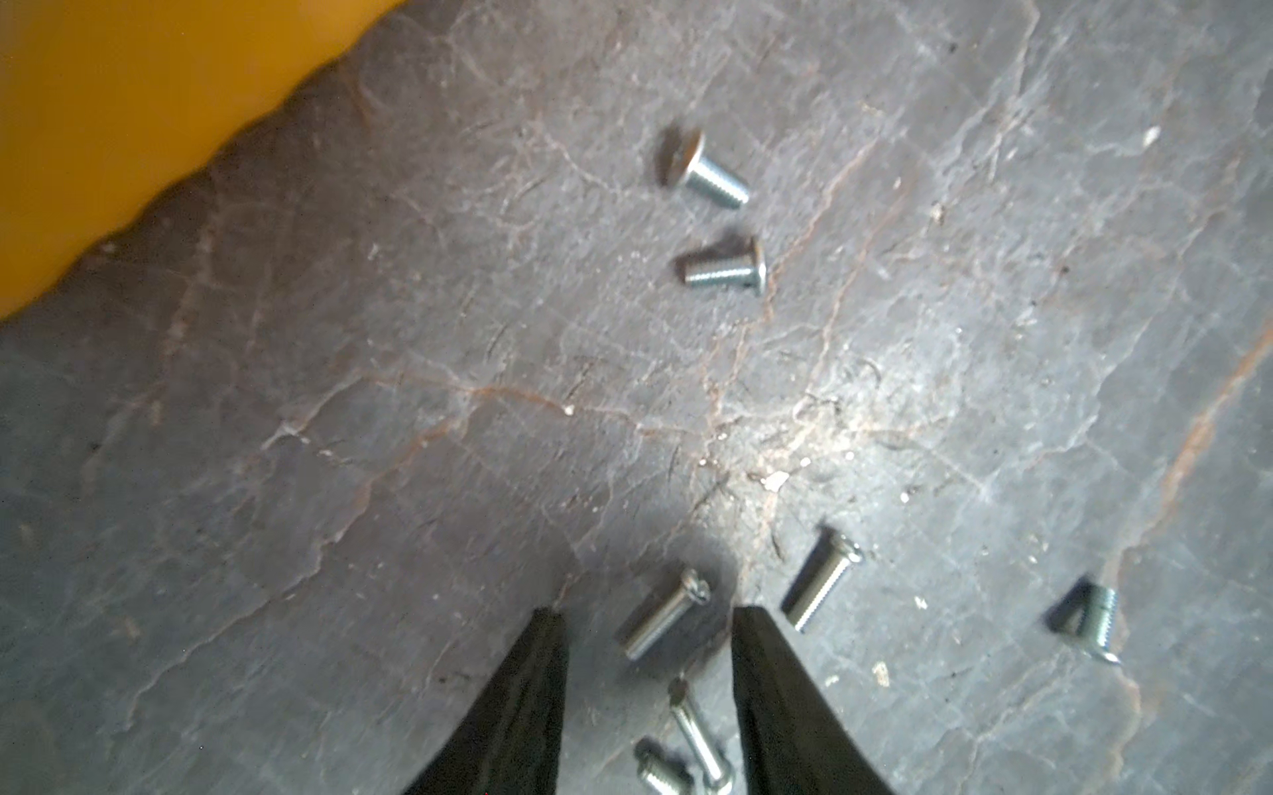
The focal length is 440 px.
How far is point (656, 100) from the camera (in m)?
0.09
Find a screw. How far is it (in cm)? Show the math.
Position in the image: (691, 594)
Opposite edges: (634, 660), (701, 578)
Apparent size = sqrt((701 - 634)^2 + (660 - 578)^2) = 106 px
Physical size ≈ 2.4 cm
Depth = focal length * physical size / apparent size = 440 * 2.4 / 106 = 10.0 cm
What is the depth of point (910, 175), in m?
0.09
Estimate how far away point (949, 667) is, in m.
0.11
